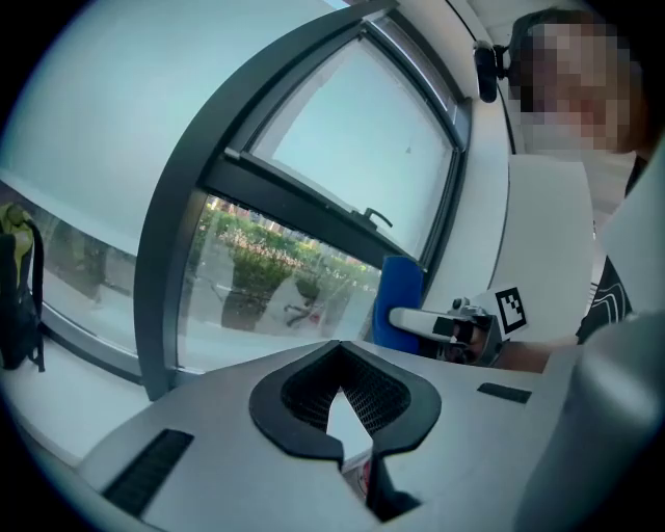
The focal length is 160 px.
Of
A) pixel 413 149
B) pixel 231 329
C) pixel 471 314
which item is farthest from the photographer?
pixel 413 149

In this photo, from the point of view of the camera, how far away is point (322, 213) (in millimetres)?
410

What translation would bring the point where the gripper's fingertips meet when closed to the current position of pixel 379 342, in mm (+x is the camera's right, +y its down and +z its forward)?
(42, 35, 56)

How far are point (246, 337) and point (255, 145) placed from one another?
0.595m

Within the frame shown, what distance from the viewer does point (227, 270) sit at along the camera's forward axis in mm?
409

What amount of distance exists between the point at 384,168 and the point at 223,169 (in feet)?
1.687

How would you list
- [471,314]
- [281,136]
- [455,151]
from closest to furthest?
[471,314], [281,136], [455,151]

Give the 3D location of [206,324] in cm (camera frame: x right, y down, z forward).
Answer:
(-42.2, 19.3, 40.6)

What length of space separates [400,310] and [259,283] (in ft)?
1.459

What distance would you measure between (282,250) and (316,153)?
12.31 inches

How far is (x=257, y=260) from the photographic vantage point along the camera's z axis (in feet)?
1.478

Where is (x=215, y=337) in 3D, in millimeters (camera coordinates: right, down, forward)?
(-412, 245, 431)

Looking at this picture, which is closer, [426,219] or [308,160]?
[308,160]

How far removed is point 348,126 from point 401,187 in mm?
311

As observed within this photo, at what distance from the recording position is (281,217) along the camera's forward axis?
1.190 feet

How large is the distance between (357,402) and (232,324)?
53.7cm

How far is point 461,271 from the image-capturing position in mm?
615

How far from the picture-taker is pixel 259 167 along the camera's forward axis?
0.286 metres

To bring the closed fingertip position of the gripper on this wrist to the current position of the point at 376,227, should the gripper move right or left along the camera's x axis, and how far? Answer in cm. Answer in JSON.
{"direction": "right", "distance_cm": 13.5}

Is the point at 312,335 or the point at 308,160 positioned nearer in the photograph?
the point at 308,160

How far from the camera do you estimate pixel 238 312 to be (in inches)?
18.15

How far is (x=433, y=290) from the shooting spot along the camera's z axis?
70.2 centimetres

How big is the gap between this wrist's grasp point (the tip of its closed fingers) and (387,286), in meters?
0.096

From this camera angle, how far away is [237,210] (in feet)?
1.224

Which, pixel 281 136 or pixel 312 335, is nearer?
pixel 281 136

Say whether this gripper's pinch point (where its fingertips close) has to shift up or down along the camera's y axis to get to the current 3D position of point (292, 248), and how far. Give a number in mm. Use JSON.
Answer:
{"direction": "up", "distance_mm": 107}

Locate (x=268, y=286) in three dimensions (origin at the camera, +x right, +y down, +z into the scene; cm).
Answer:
(-22.5, 6.9, 49.4)
